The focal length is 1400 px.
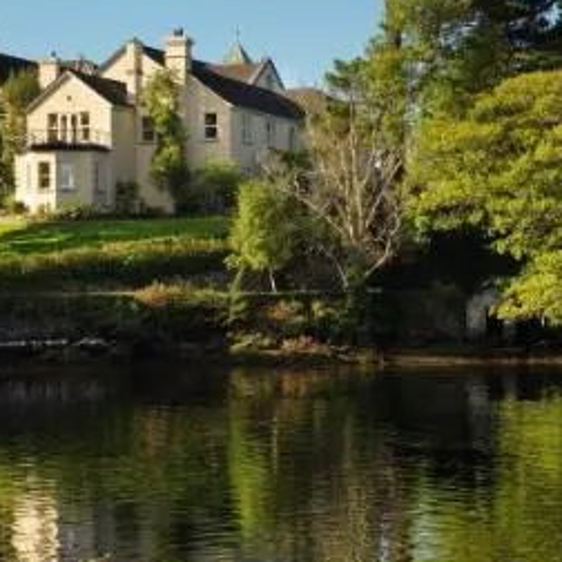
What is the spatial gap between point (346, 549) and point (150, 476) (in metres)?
9.94

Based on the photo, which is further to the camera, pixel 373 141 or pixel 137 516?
pixel 373 141

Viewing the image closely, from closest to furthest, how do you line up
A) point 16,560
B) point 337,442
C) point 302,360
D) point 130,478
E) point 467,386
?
point 16,560
point 130,478
point 337,442
point 467,386
point 302,360

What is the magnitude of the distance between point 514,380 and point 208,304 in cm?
1965

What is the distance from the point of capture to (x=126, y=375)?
213ft

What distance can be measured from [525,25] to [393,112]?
9.11 metres

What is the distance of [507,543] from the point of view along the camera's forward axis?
83.8 feet

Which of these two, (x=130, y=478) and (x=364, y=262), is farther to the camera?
(x=364, y=262)

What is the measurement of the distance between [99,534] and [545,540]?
8419 millimetres

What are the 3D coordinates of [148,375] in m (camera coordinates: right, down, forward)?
(-6.15, 4.39, 64.54)

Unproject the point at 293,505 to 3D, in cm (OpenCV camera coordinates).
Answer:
(26, 479, 2980)

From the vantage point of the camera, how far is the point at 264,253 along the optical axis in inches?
2867

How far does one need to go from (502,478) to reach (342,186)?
1702 inches

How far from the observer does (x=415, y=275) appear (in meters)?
77.3

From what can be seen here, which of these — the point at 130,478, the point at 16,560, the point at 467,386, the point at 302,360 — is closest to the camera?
the point at 16,560

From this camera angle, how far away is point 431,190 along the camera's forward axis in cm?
7102

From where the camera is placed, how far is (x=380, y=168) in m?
76.4

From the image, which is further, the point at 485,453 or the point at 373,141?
the point at 373,141

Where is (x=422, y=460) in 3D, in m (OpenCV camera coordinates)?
(3.65, 4.63, 36.13)

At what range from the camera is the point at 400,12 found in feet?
258

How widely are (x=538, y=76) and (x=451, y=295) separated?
1287 centimetres

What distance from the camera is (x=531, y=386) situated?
57.3m

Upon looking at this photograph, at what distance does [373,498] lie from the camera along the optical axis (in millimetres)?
30503
